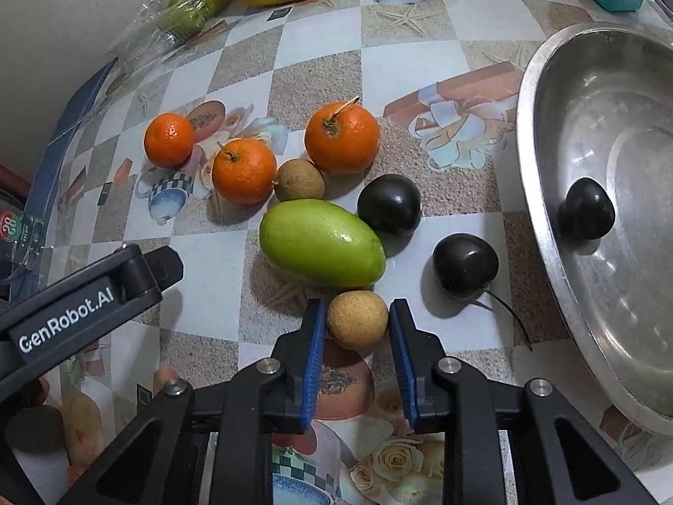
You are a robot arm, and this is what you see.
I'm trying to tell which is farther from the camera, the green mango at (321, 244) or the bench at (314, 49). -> The farther one is the bench.
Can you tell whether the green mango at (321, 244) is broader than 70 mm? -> no
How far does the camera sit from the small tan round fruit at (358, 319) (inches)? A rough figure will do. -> The depth is 4 in.
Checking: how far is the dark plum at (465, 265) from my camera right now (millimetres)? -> Looks like 113 mm.
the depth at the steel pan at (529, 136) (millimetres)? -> Roughly 106 mm.
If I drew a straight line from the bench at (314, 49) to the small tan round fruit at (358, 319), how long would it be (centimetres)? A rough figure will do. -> About 19 cm apart.
